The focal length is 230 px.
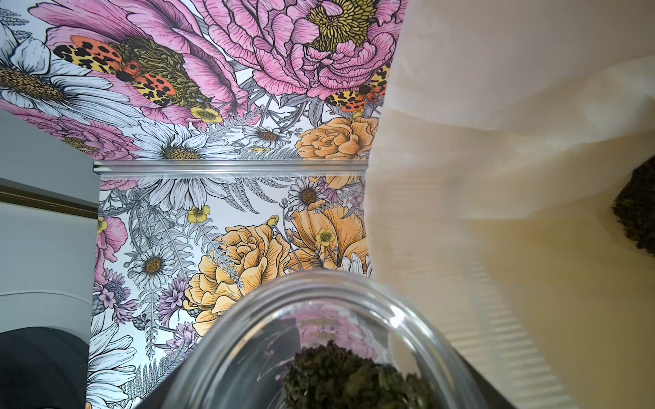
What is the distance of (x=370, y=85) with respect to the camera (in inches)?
17.06

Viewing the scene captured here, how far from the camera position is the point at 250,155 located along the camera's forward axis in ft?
2.28

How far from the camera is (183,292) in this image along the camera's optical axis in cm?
67.3

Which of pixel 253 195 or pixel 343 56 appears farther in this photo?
pixel 253 195

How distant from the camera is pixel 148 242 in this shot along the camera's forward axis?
677mm

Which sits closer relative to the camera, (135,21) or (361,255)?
(135,21)

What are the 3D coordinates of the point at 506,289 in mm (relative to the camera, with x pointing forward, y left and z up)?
(193, -156, -60)

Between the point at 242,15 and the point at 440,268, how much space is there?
36.7cm

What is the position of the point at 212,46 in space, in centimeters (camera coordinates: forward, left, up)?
(33.8, 16.2, 23.1)

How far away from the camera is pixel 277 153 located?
69.8 centimetres

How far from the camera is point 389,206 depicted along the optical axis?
0.22 meters

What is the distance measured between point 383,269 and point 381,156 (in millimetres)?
94

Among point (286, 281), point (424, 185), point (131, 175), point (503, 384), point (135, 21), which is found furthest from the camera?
point (131, 175)

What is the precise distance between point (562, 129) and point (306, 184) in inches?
25.28

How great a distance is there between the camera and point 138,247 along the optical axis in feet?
2.20

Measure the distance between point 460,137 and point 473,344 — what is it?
0.15m

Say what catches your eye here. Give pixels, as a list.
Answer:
- jar (269, 336)

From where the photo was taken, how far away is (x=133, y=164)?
678 mm
